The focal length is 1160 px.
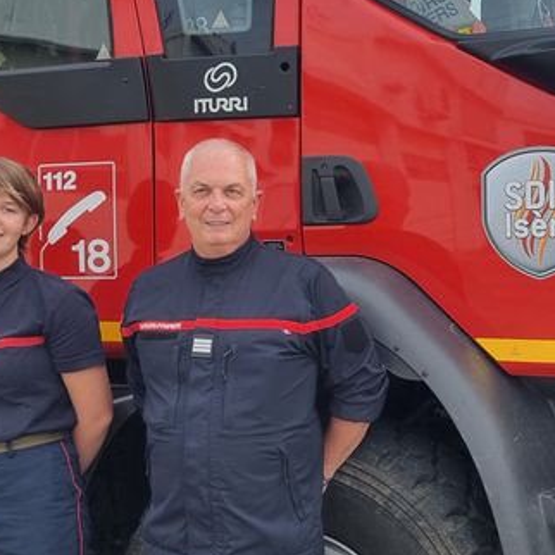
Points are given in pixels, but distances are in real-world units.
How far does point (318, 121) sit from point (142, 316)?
0.63 m

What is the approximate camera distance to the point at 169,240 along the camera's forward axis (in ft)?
9.68

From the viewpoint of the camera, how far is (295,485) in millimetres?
2485

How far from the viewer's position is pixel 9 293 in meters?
2.78

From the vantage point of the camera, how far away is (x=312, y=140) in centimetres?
278

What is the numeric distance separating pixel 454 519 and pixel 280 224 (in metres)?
0.82

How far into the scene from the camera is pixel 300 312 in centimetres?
248

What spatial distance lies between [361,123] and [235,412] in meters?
0.76

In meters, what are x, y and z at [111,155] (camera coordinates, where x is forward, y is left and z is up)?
(3.02, 0.43, 0.32)

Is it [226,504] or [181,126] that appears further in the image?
[181,126]

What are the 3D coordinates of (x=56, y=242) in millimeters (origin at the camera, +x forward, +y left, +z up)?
(3127, 594, 95)

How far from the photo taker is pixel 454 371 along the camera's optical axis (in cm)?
257

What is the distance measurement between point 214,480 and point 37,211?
86 centimetres

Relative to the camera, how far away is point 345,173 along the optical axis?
2.74 m

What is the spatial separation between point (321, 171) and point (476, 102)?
1.35 ft

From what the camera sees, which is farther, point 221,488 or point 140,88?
point 140,88

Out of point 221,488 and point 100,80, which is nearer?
point 221,488

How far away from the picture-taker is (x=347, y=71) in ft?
8.96

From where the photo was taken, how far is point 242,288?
8.28ft

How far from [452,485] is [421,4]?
1.13m

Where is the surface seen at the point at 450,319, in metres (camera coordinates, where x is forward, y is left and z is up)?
(2.67, -0.40, -0.10)
